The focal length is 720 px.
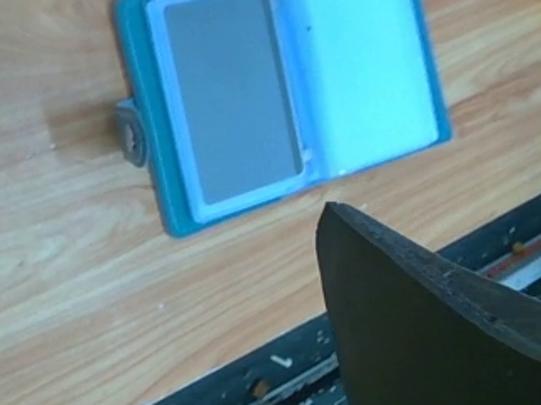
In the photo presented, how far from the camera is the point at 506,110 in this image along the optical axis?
43.1 cm

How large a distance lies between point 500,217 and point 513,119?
5.7cm

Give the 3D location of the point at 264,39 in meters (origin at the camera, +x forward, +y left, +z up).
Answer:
(0.316, 0.003, 0.071)

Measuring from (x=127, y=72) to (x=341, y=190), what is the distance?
0.126 m

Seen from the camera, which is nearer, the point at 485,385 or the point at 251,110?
the point at 485,385

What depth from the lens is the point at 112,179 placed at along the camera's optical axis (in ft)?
0.954

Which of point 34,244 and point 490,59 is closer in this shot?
point 34,244

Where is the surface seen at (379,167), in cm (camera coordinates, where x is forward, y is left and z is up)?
(37.7, -5.2, 1.8)

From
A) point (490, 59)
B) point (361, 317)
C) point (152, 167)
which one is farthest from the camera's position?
point (490, 59)

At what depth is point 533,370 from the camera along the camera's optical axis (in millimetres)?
83

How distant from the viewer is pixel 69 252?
0.282 m

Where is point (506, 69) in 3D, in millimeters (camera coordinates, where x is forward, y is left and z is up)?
(429, -128, 75)

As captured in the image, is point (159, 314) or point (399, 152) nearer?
point (159, 314)

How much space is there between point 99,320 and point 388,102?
0.167 meters

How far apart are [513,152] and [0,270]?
296 millimetres

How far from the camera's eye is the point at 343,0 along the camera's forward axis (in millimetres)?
335

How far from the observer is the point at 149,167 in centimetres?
29.9

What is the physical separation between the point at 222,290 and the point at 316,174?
0.068 metres

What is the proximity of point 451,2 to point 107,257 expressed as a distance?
233mm

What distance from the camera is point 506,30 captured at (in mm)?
427

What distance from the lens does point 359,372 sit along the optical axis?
0.432ft

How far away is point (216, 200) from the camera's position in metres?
0.309

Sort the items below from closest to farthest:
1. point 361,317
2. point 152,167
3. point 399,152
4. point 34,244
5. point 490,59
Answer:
1. point 361,317
2. point 34,244
3. point 152,167
4. point 399,152
5. point 490,59
